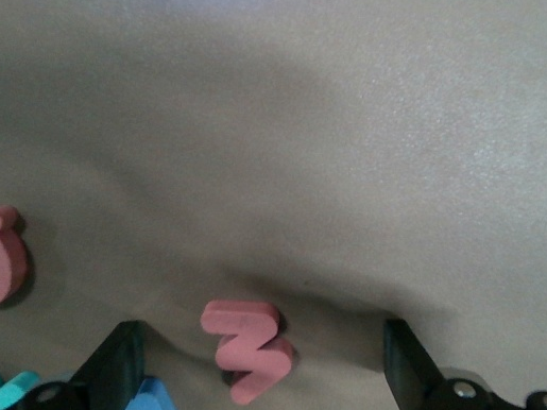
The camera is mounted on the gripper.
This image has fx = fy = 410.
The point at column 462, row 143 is 0.0 cm above the tabletop.
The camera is 13.2 cm above the tabletop.
